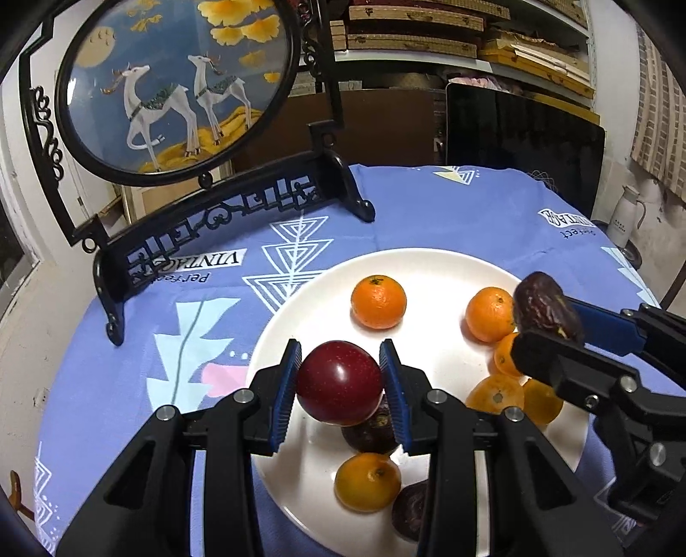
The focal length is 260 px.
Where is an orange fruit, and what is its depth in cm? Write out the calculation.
Position in the image: (377, 300)
Opposite edges: (350, 302), (406, 302)
Size in pixels = 406 − 350 = 56 px
Real size ≈ 4.4 cm
Distance = focal length × real size ÷ size in pixels = 260 × 4.4 ÷ 56 = 20.4 cm
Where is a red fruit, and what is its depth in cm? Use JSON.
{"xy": [339, 387], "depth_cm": 9.7}
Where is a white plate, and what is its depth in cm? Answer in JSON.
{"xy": [439, 281], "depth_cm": 23.6}
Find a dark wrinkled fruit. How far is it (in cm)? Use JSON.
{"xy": [541, 306], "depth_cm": 7.7}
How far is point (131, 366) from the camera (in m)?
0.208
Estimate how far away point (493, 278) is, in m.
0.216
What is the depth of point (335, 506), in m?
0.114
